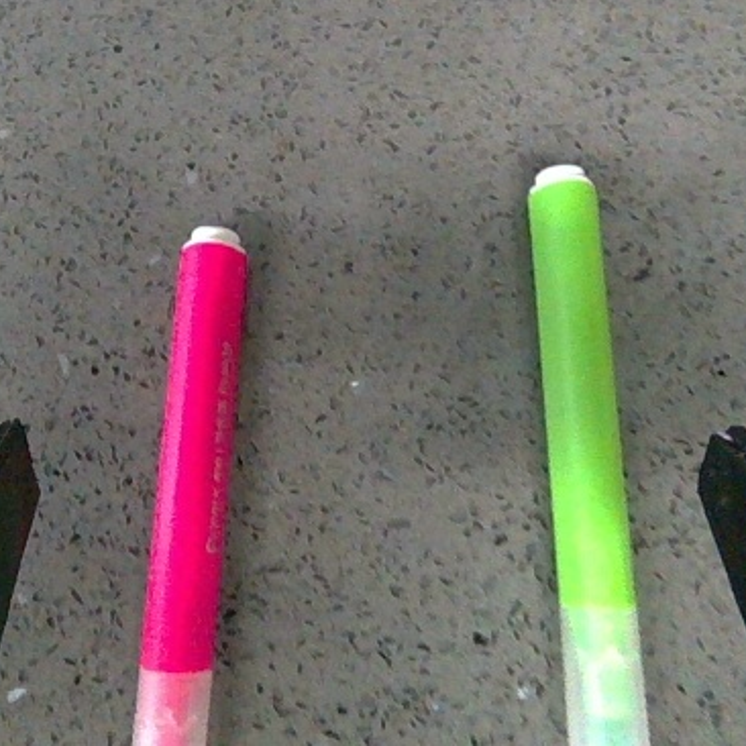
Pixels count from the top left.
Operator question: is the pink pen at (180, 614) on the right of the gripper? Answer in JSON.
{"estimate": false}

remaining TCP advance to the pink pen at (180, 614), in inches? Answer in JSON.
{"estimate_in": 1.1}

